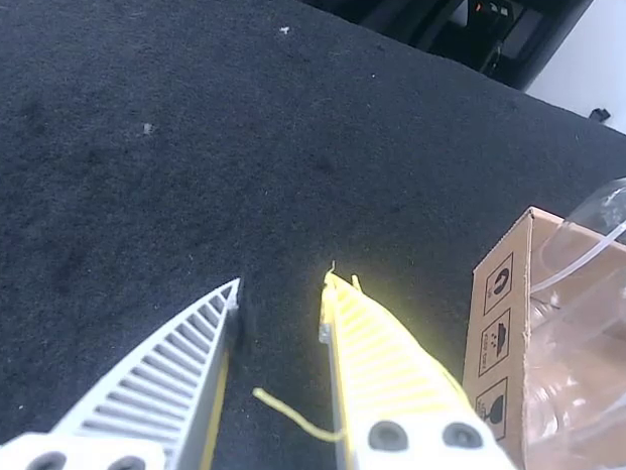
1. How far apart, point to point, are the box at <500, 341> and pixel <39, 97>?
0.267 metres
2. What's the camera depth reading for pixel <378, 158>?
0.293 metres
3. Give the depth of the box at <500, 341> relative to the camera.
0.192 metres
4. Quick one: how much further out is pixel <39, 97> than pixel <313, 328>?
0.045 metres
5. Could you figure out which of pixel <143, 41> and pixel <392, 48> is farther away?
Pixel <392, 48>
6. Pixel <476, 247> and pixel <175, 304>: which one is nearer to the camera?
Pixel <175, 304>
